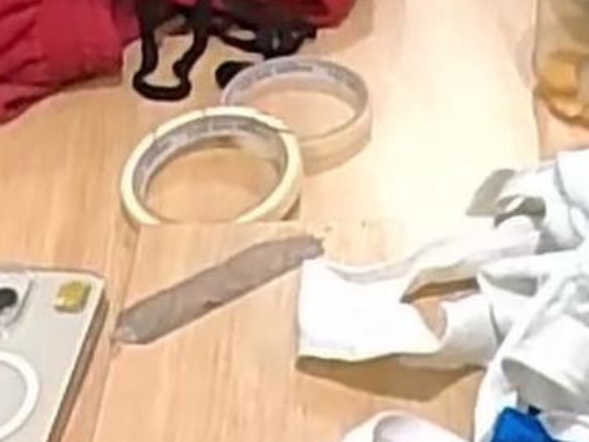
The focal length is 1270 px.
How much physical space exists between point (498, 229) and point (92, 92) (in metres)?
0.296

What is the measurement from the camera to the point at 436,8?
0.810 metres

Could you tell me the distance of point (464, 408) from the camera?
0.525 metres

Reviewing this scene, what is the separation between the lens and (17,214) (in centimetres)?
71.6

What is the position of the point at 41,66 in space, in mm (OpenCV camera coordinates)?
(-147, -91, 749)

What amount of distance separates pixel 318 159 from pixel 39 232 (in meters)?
0.156

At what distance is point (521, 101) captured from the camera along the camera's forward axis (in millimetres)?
765

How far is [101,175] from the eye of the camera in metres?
0.700

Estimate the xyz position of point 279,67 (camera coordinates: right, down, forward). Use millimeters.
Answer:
(-9, -92, 763)

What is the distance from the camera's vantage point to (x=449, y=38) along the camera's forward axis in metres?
0.798

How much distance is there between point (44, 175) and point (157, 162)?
0.071 metres

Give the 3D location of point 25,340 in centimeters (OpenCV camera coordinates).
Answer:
(-12.3, 5.4, 60.3)

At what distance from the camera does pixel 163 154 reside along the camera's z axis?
0.704m

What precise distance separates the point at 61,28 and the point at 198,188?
0.136 meters

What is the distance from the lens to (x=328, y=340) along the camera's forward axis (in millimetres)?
524

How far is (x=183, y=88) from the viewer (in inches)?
30.16

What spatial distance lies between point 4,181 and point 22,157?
1.8 cm
